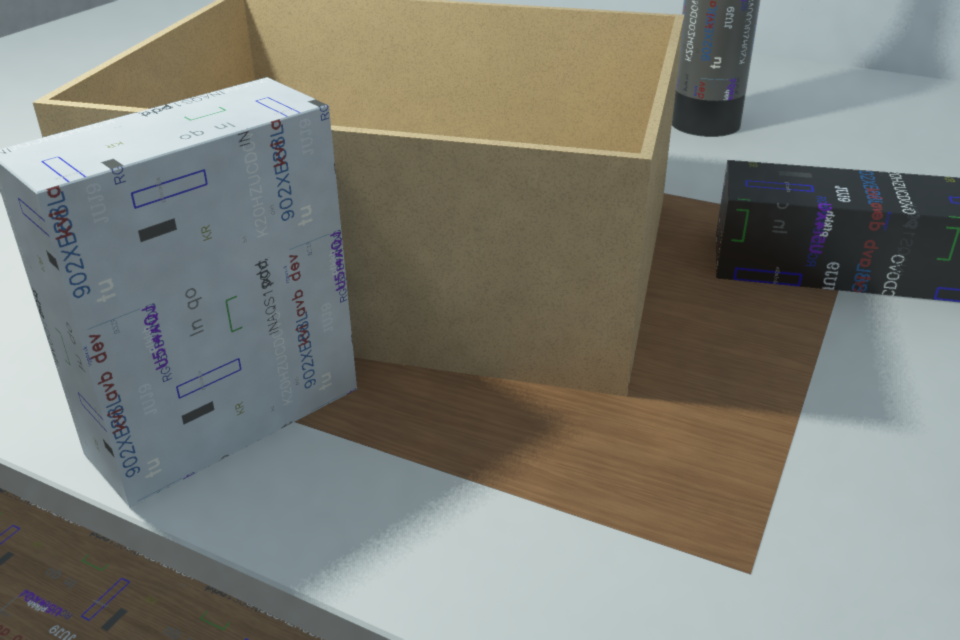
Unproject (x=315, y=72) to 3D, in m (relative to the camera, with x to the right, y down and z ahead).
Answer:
(-0.154, -0.231, 0.869)

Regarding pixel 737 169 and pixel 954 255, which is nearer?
pixel 954 255

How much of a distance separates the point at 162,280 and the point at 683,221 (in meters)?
0.490

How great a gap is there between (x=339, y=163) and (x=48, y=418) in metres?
0.253

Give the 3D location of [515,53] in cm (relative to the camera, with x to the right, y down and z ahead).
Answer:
(3.1, -23.3, 81.4)

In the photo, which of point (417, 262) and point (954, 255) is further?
point (954, 255)

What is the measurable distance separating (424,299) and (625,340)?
134mm

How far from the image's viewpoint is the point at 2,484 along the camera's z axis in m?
0.587

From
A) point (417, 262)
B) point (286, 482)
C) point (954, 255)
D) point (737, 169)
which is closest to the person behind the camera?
point (286, 482)

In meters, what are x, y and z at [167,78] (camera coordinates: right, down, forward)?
(-0.249, -0.193, 0.744)

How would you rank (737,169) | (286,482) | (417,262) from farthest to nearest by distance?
(737,169)
(417,262)
(286,482)

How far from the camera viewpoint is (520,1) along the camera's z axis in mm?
1343

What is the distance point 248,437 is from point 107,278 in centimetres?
15.0

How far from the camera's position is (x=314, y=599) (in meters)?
0.482

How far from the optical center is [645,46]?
78.3 cm

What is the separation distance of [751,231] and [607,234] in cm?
20.8

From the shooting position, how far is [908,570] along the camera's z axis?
49.5 cm

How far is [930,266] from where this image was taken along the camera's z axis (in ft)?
2.305

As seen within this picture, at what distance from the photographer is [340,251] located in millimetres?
567

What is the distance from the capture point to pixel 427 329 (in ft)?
2.065

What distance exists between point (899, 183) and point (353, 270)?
43.2 centimetres

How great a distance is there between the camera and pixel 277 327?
0.557 m

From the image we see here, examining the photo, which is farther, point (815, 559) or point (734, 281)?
point (734, 281)
